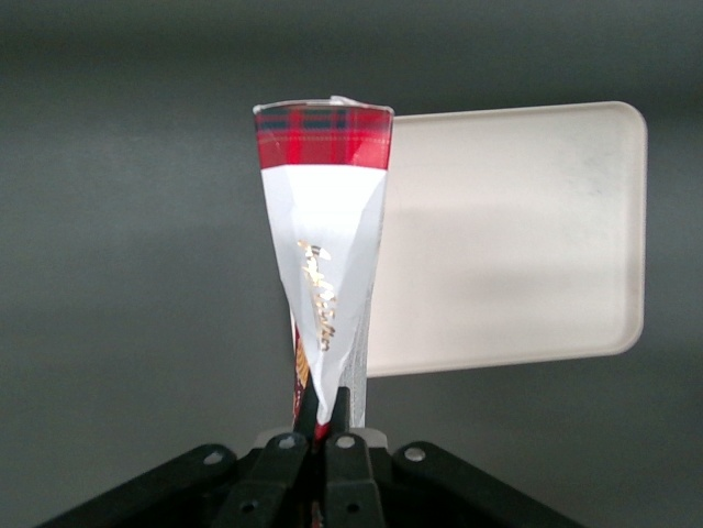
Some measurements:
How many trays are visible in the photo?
One.

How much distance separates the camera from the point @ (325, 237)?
5.0 in.

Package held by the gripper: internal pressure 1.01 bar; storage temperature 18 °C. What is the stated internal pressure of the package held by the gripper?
1.01 bar.

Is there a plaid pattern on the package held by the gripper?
Yes, there is.

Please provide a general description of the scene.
A black gripper holds a package with a white face and a red plaid band along its top. Behind it, a pale, rectangular tray with rounded corners rests on a plain dark grey surface. The tray appears to be empty.

